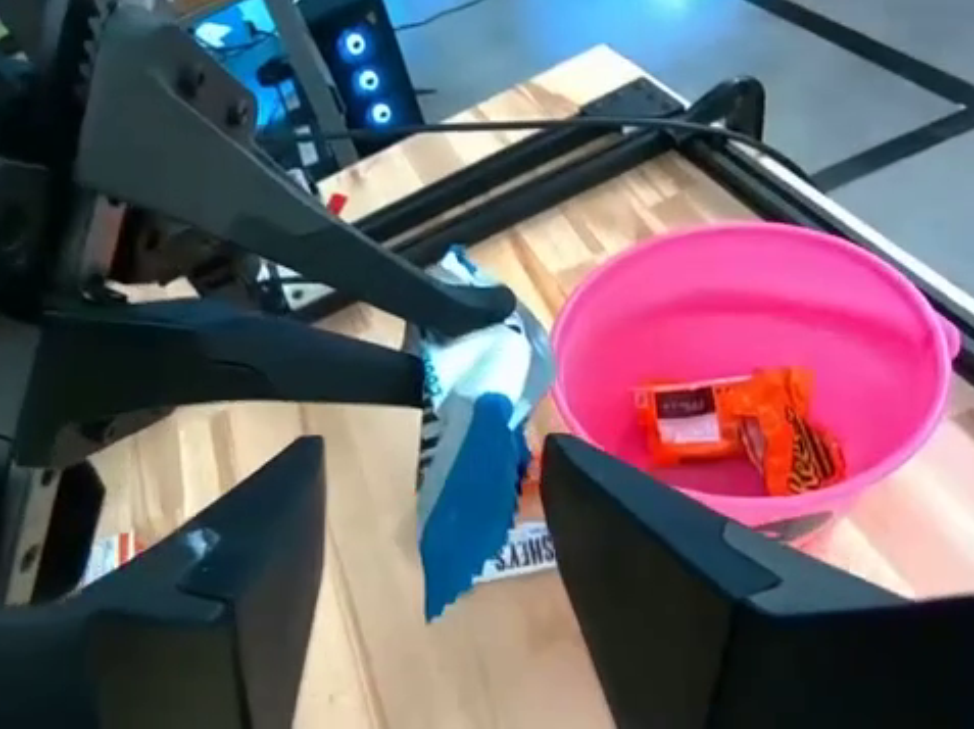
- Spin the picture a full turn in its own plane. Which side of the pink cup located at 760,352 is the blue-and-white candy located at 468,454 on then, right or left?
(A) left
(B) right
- (A)
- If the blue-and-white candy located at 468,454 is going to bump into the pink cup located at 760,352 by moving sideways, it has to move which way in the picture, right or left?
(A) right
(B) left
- (A)
